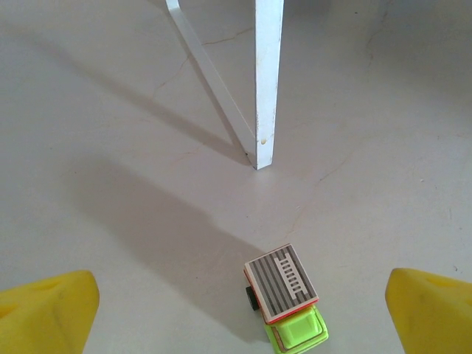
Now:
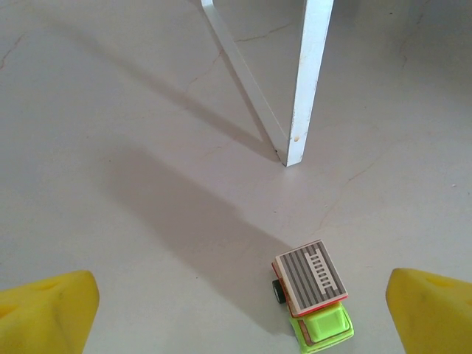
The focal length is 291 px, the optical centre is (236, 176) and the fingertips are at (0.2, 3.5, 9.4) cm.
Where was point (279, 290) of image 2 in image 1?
[252, 297]
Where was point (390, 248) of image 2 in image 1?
[362, 246]
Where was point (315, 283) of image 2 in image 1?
[285, 288]
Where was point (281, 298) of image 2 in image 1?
[254, 305]
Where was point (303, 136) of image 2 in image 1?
[270, 138]
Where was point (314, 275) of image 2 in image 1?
[284, 280]
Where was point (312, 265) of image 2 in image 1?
[282, 270]
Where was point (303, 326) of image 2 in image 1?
[276, 333]
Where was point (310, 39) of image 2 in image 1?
[264, 40]
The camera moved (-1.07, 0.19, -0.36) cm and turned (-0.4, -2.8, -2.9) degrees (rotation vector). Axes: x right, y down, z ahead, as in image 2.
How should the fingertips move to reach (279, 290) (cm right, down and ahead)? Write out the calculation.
Same point in image 1: (252, 297)
Lens distortion: small
With the camera's turn undone = (252, 297) rotated by (0.4, 2.8, 2.9) degrees = (260, 296)
Parallax in x = 260 - 279 = -19 px
Pixels from centre = 260 - 236 = 24 px
Depth = (focal length * move right - pixels from centre * move ahead) / parallax = (291 * (-1.07) - 24 * (-0.36)) / (-19) = (-311.37 - (-8.64)) / (-19) = -302.73 / (-19) = 15.9 cm
Right of the camera = (x - centre x) * depth / focal length = (279 - 236) * 15.9 / 291 = 2.3 cm
Down from the camera = (y - centre y) * depth / focal length = (290 - 176) * 15.9 / 291 = 6.2 cm
From the fingertips = (right, down, depth) - fingertips = (2.3, 6.2, 15.9) - (0.2, 3.5, 9.4) = (2.1, 2.7, 6.5) cm
Would the fingertips close on that exact spot? no
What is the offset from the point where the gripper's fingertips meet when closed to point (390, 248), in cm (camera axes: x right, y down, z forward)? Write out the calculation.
Same point in image 1: (362, 246)
Lens distortion: small
With the camera's turn undone = (362, 246) rotated by (0.4, 2.8, 2.9) degrees = (375, 252)
Parallax in x = 375 - 390 = -15 px
Pixels from centre = 375 - 236 = 139 px
Depth = (focal length * move right - pixels from centre * move ahead) / parallax = (291 * (-1.07) - 139 * (-0.36)) / (-15) = (-311.37 - (-50.04)) / (-15) = -261.33 / (-15) = 17.4 cm
Right of the camera = (x - centre x) * depth / focal length = (390 - 236) * 17.4 / 291 = 9.2 cm
Down from the camera = (y - centre y) * depth / focal length = (248 - 176) * 17.4 / 291 = 4.3 cm
From the fingertips = (right, down, depth) - fingertips = (9.2, 4.3, 17.4) - (0.2, 3.5, 9.4) = (9.0, 0.8, 8.0) cm
Would the fingertips close on that exact spot? no
